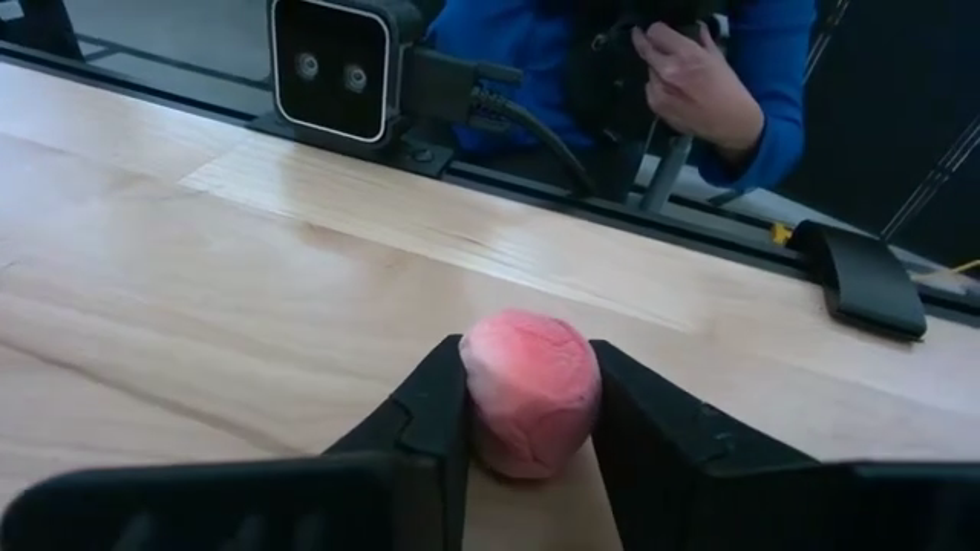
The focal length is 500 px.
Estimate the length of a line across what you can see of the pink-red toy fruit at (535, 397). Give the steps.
True size ≈ 3.2 cm
Edge pixels: (520, 310), (549, 477)
Apparent size = √((549 − 520)² + (477 − 310)²) = 169 px
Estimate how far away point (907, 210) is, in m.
1.734
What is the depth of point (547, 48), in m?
0.597
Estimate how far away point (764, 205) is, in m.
1.903
